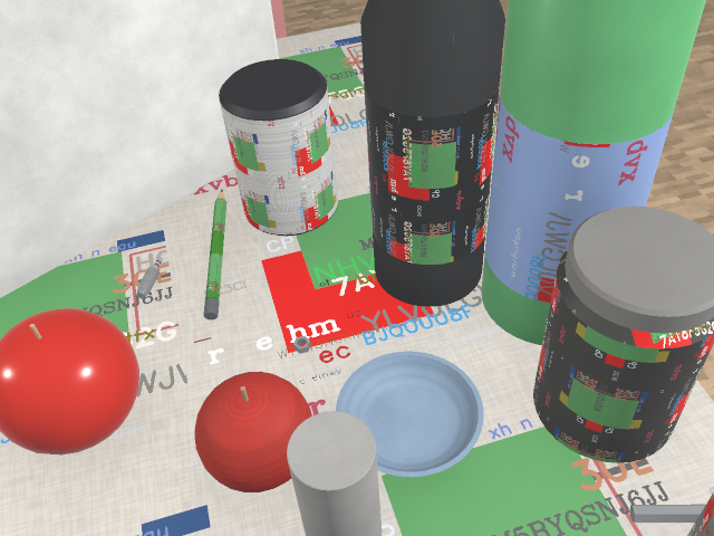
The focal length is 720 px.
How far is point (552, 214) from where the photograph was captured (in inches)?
15.13

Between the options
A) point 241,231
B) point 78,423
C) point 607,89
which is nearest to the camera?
point 607,89

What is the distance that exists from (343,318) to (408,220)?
0.291ft

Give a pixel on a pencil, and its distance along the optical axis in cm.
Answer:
(215,259), 51.8 cm

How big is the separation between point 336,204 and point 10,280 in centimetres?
24.2

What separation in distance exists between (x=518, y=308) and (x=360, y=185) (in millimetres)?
190

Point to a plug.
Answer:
[148, 279]

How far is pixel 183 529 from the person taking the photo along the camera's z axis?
15.18 inches

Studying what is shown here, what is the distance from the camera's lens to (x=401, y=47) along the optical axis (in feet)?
1.175

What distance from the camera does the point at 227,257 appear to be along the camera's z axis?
53.2 centimetres

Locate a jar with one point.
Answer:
(629, 331)

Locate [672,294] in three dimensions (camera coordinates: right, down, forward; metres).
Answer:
(0.138, 0.012, 0.318)

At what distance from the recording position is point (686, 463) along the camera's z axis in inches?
15.57

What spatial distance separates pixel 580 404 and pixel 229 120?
11.23 inches

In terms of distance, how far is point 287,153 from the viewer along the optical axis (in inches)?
19.19

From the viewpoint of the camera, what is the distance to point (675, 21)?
1.012ft

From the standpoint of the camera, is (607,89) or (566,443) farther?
(566,443)

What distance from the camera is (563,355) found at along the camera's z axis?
36.1 cm

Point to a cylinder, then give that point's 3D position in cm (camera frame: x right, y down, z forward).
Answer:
(336, 476), at (-0.9, 8.9, 31.0)

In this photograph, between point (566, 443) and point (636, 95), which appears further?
point (566, 443)

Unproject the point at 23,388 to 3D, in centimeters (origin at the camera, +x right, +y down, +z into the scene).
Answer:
(-17.2, 6.2, 37.2)
